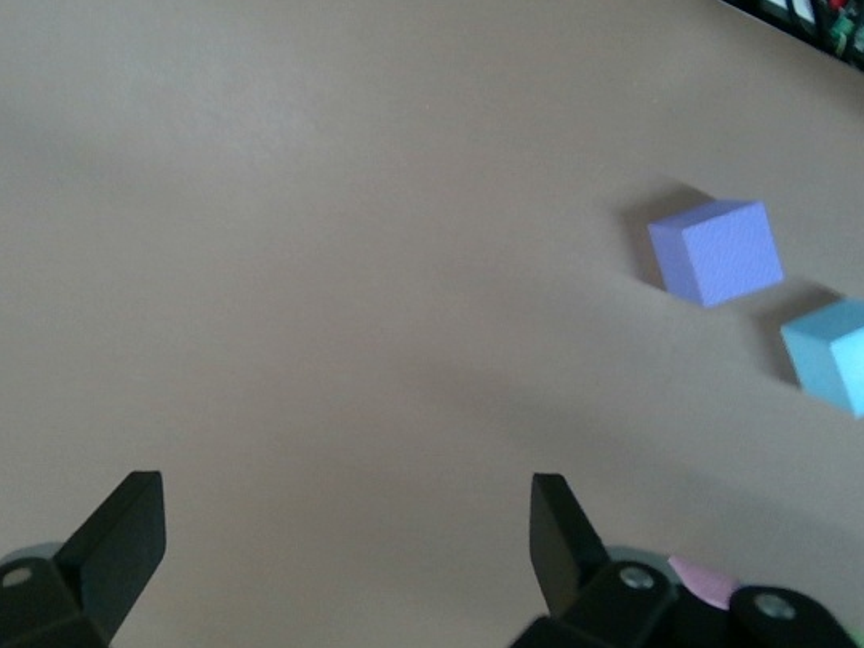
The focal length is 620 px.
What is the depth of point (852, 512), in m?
0.530
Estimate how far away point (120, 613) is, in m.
0.128
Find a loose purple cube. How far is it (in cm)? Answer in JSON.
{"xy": [716, 252], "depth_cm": 44.0}
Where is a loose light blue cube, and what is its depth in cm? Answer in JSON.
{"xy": [845, 356], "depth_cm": 45.1}
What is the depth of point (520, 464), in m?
0.525
